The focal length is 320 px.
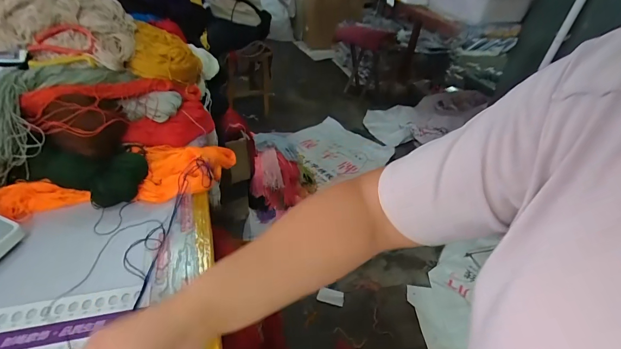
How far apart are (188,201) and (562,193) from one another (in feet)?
1.56

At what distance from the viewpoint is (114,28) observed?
547 mm

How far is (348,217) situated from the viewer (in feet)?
1.09

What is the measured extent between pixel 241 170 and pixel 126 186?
2.023 ft

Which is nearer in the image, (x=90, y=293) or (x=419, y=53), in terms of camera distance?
(x=90, y=293)

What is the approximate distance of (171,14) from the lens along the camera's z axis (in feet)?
2.86

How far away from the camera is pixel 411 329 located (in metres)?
1.00

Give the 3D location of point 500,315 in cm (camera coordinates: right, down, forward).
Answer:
(14.7, 10.9, 24.9)

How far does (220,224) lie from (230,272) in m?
0.94

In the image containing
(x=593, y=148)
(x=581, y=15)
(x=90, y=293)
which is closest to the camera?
(x=593, y=148)

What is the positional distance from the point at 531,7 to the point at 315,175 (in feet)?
3.56

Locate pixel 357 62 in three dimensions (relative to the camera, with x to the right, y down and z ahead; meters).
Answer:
(0.325, -0.767, 2.193)

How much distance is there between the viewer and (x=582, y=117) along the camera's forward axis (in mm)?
194

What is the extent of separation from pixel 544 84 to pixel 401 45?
2.13 m

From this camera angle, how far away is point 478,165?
0.843 ft

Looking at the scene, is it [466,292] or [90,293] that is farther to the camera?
[466,292]

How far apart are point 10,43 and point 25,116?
0.535ft

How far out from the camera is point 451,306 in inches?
41.49

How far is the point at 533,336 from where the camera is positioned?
0.717 ft

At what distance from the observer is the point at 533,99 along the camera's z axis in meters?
0.23

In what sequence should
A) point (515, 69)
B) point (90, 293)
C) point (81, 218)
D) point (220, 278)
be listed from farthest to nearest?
point (515, 69)
point (81, 218)
point (90, 293)
point (220, 278)

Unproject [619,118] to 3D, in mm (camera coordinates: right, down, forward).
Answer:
(175, -32, 181)

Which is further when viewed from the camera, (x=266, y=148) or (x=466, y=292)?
(x=266, y=148)
